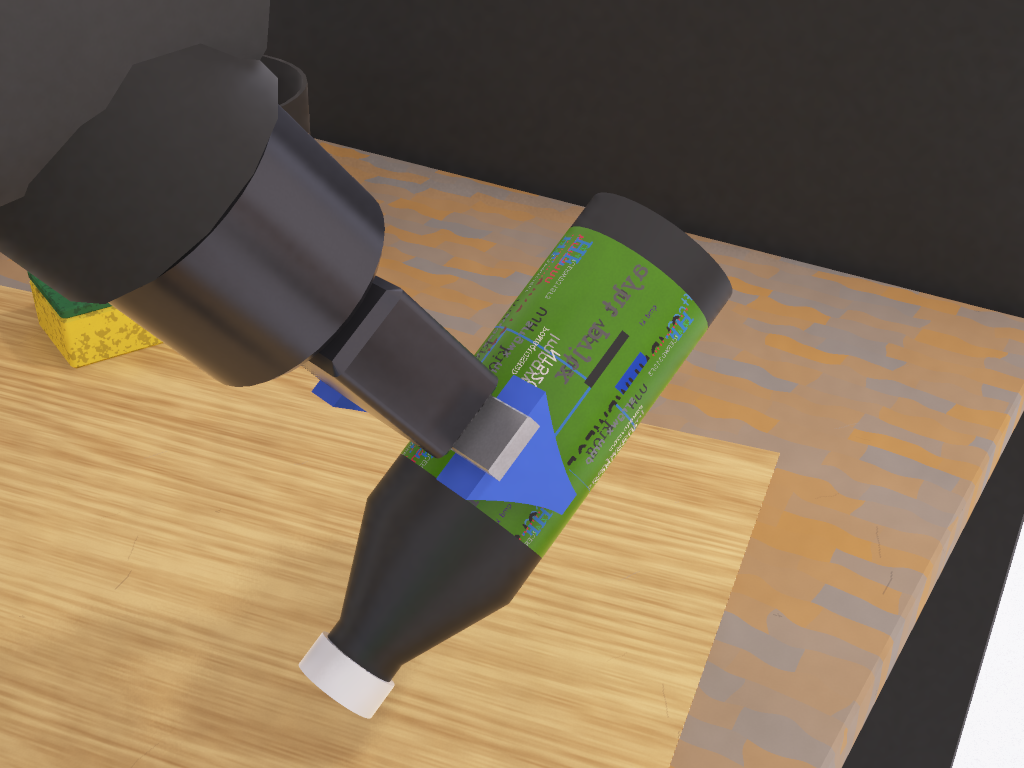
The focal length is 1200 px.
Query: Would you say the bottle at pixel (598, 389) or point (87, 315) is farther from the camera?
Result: Point (87, 315).
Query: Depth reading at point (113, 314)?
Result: 26.4 inches.
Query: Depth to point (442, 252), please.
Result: 31.7 inches.
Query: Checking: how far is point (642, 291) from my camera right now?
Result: 15.4 inches.
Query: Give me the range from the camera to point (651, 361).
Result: 15.6 inches.
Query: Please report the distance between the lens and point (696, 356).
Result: 27.2 inches.
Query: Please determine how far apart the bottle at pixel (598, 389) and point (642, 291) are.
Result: 1.4 inches.
